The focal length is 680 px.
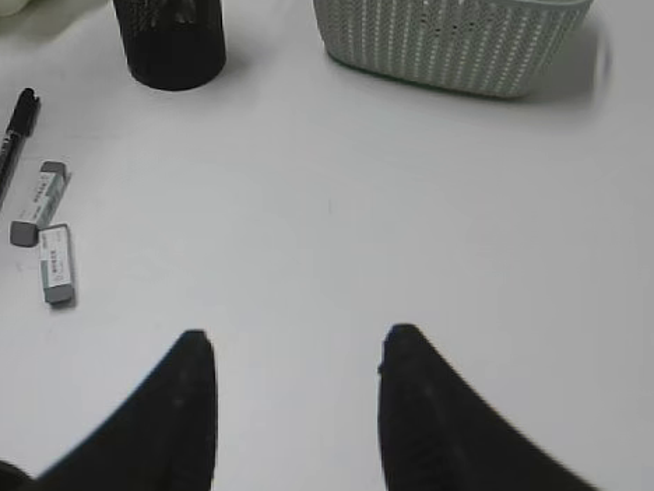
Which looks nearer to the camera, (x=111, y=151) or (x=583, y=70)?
(x=111, y=151)

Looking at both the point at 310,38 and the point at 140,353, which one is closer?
the point at 140,353

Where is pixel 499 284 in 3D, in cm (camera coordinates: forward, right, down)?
(40.5, 10.1, 2.3)

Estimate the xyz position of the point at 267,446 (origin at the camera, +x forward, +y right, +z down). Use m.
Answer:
(0.340, -0.029, 0.100)

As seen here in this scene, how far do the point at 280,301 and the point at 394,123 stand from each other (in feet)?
0.565

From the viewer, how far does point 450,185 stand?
455 millimetres

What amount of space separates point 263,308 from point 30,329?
12.9 cm

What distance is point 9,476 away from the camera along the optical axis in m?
0.329

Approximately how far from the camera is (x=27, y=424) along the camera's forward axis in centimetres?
34.4

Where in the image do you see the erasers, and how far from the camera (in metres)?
(59, 265), 0.392 metres

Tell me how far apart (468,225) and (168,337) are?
0.196 metres

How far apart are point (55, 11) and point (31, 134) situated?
146 mm

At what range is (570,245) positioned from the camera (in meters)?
0.426

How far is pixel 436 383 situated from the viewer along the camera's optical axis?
0.319ft

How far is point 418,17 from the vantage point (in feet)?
1.532

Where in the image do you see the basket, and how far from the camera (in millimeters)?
[446, 28], 467 millimeters

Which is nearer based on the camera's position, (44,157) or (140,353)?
(140,353)

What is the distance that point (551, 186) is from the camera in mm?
456

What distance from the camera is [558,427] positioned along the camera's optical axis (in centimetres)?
35.2
